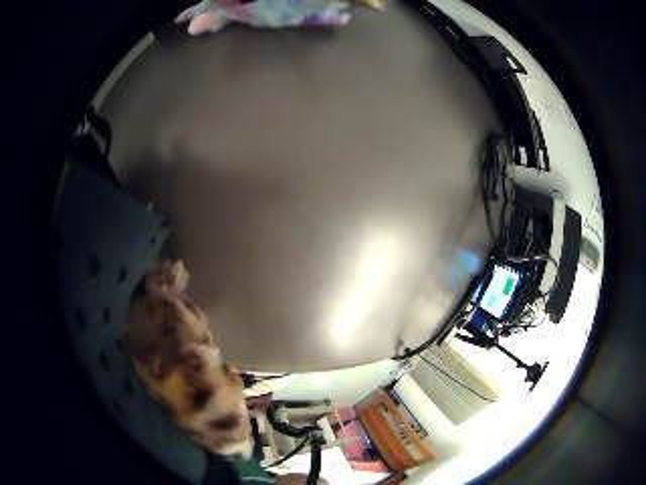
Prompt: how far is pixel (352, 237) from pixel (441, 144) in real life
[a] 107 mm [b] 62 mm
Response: a

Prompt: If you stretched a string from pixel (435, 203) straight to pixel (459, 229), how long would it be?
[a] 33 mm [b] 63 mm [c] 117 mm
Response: b

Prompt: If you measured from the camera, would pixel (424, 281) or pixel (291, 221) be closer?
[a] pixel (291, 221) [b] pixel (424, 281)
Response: a

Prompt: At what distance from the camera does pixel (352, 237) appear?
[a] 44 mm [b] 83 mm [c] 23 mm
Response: b

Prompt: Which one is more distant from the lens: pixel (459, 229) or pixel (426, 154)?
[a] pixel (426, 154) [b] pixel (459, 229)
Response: b

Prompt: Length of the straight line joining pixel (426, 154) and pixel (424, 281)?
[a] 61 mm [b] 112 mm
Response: b

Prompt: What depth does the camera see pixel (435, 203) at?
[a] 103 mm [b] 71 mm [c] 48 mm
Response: a

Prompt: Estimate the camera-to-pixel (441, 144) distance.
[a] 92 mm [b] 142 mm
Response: a

